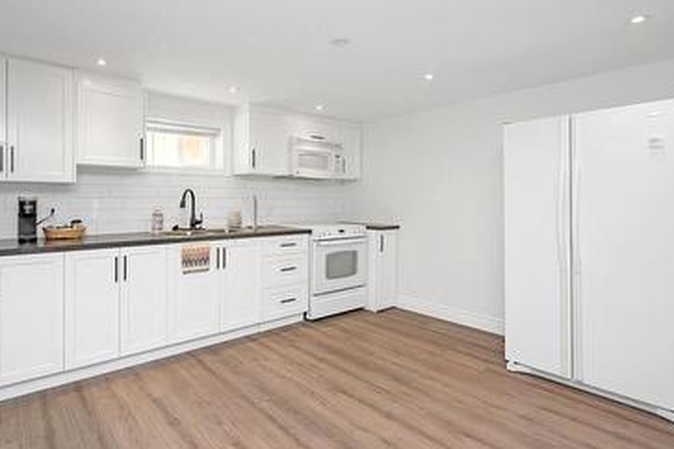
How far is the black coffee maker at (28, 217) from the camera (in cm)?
276.0
